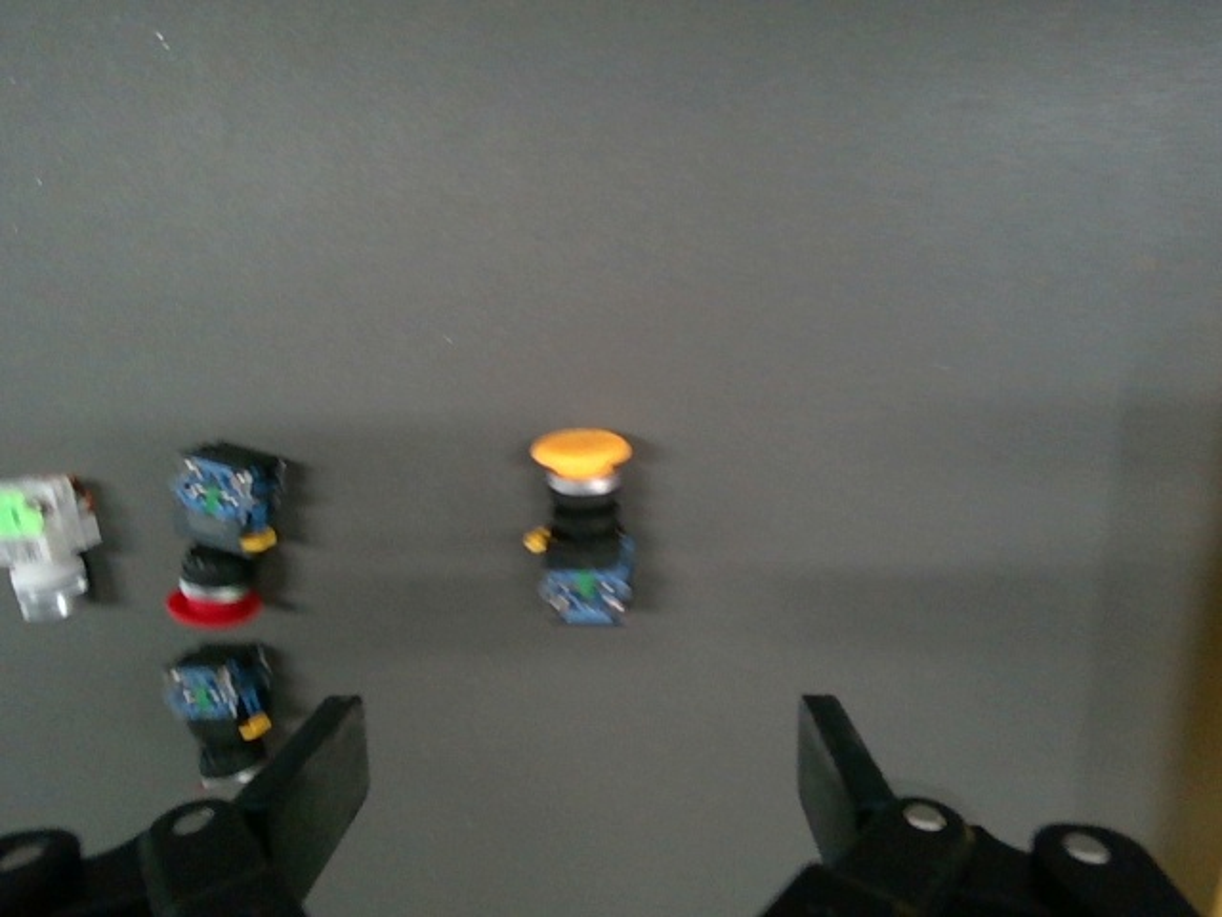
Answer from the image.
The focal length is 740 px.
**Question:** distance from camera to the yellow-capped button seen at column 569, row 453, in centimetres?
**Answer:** 30.0

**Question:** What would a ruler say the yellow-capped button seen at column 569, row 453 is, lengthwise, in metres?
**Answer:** 0.041

